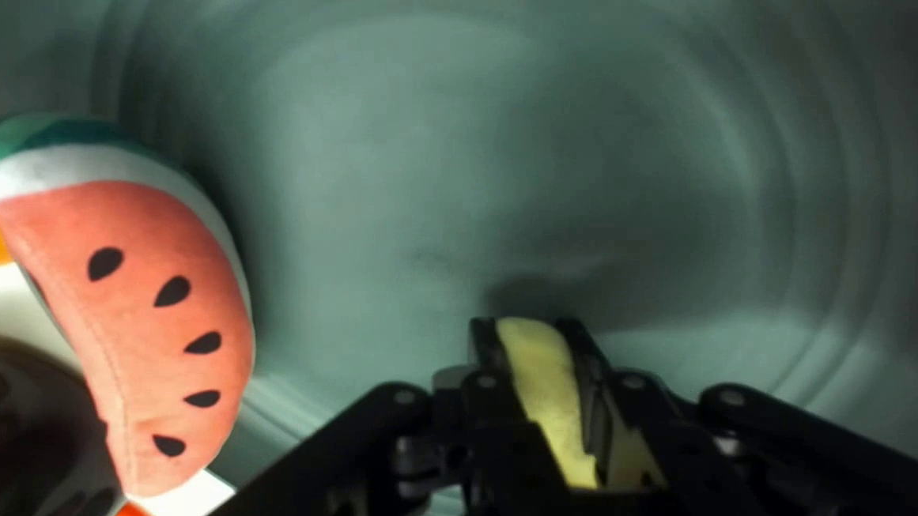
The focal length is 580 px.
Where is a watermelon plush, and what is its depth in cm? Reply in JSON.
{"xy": [111, 224], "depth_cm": 15.0}
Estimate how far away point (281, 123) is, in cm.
16.5
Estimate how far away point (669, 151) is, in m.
0.14
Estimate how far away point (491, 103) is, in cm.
14.6
